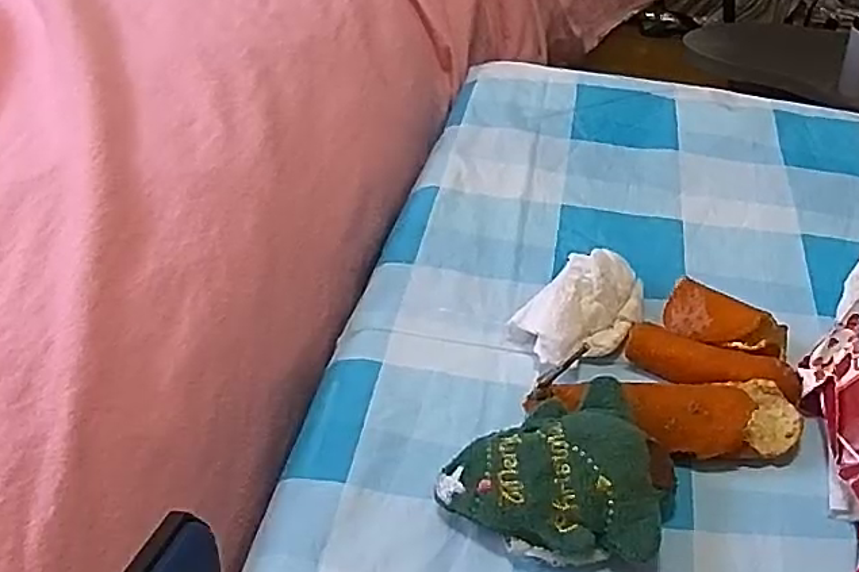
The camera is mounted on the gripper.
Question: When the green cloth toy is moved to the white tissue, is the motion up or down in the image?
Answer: Up

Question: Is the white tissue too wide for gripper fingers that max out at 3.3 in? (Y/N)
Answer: N

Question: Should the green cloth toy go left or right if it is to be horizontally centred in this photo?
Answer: Left

